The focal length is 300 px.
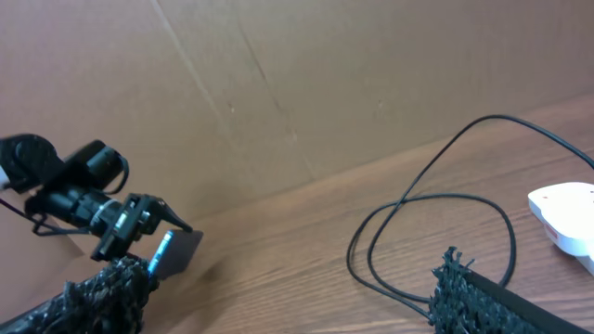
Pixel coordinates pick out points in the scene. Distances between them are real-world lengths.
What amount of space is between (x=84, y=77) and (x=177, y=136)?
243 mm

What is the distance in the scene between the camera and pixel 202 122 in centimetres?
68.4

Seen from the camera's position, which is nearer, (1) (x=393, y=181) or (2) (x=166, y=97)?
(1) (x=393, y=181)

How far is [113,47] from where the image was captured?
636 mm

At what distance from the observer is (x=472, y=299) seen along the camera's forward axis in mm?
77

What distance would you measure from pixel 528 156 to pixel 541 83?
183mm

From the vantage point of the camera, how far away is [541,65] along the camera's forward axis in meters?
0.53

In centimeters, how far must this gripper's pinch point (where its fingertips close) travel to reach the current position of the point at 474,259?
34.0

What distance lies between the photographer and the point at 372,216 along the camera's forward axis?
1.636ft

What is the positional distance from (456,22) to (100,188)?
651 millimetres

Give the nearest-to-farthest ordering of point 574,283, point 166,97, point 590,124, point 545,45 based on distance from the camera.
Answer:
1. point 574,283
2. point 590,124
3. point 545,45
4. point 166,97

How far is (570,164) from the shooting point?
409 millimetres

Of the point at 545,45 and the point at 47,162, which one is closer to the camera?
the point at 47,162

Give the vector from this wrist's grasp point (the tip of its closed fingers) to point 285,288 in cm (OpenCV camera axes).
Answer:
(-1.3, 14.7, 35.3)

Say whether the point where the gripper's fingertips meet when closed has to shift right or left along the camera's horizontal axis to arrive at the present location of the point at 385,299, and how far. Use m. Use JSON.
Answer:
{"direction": "right", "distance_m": 0.109}

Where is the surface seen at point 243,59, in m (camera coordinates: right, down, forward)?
(-0.102, -0.214, 0.607)

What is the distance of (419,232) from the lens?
1.390ft

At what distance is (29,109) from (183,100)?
421 mm

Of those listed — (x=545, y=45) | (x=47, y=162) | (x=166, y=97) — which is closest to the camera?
(x=47, y=162)

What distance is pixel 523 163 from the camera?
447mm

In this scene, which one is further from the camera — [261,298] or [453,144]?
[453,144]

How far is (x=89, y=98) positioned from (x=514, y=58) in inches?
35.08

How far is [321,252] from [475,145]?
1.118 feet

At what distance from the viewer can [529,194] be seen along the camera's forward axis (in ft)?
1.20

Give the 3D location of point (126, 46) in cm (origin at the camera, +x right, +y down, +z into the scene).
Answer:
(-35.4, -25.1, 63.0)

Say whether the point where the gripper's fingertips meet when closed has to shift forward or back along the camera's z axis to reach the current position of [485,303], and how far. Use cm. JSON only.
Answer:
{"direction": "back", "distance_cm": 2.2}

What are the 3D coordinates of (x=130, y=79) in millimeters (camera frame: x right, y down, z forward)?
(-364, -192, 664)
